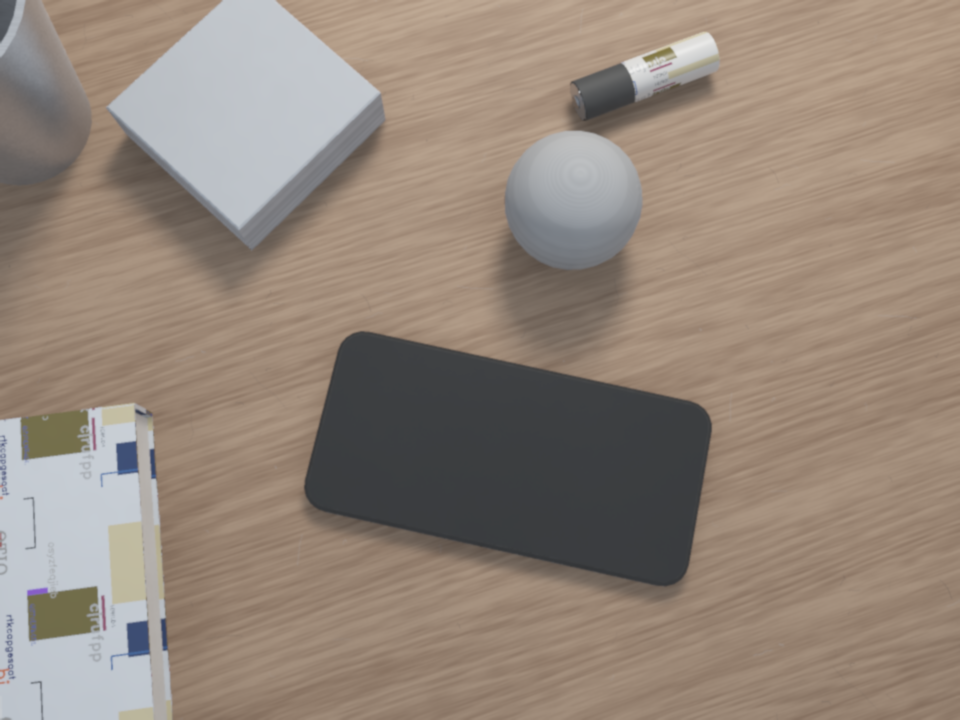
The distance from the camera to the ball at (x=573, y=200) is 394 mm.
The Euclidean distance from the box at (x=249, y=114) to the phone at (x=510, y=458) measures 181 mm.
Along the camera's viewing axis, the battery at (x=644, y=76) is 446 mm out.
The distance of the battery at (x=644, y=76) from the ball at (x=573, y=200) is about 89 mm.
The estimated depth of the box at (x=249, y=114) from the camera is 429 mm.
The range from the camera to the phone at (x=510, y=458) is 419 mm.
Measured from the camera, point (x=155, y=644) is 400 mm away.
